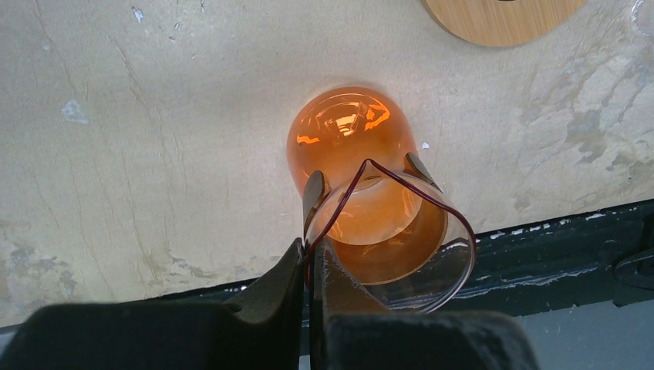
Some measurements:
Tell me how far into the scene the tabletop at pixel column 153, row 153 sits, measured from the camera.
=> The tabletop at pixel column 153, row 153 lies at roughly 24.7 cm from the camera.
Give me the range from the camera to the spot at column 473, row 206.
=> The depth of the spot at column 473, row 206 is 28.4 cm.
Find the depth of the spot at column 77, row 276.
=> Along the camera's viewing axis, the spot at column 77, row 276 is 30.1 cm out.
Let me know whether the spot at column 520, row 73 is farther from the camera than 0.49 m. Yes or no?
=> No.
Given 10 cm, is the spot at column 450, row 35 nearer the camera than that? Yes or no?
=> No.
